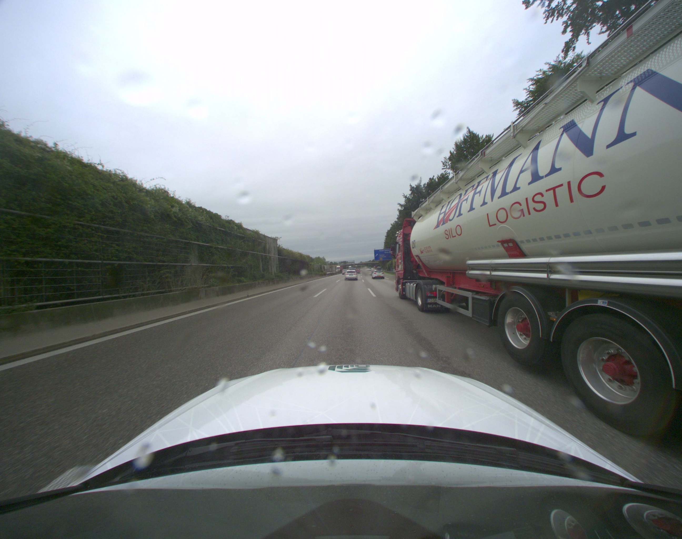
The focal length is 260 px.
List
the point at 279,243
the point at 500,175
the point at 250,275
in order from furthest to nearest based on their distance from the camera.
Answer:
1. the point at 279,243
2. the point at 250,275
3. the point at 500,175

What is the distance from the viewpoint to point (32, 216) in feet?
18.7

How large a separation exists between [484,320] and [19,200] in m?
9.99

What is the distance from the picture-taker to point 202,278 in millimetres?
12691

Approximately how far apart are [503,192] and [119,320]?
9511 mm

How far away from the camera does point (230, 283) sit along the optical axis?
46.4 ft

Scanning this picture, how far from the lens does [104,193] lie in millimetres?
7296

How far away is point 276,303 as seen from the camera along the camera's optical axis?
11768 mm

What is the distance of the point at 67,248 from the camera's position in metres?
6.52

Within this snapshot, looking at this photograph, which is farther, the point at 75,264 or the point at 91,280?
the point at 91,280

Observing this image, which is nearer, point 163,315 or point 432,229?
point 432,229

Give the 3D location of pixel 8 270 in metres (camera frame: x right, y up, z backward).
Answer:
(-7.17, -0.06, -5.42)

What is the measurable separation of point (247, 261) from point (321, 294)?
5.68 metres

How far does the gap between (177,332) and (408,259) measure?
8.89 meters

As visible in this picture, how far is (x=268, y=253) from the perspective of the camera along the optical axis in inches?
893

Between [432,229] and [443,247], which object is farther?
[432,229]

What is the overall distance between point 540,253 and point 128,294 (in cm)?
1070

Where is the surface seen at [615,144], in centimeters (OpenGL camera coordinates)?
(242, 109, -229)

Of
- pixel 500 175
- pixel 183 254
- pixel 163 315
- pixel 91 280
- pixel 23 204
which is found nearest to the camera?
pixel 500 175

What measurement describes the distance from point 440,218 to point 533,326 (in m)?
3.98

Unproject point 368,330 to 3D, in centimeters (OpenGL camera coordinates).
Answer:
(55, -151, -622)

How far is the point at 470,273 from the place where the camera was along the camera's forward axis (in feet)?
21.1

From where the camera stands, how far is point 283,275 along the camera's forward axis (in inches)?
1016
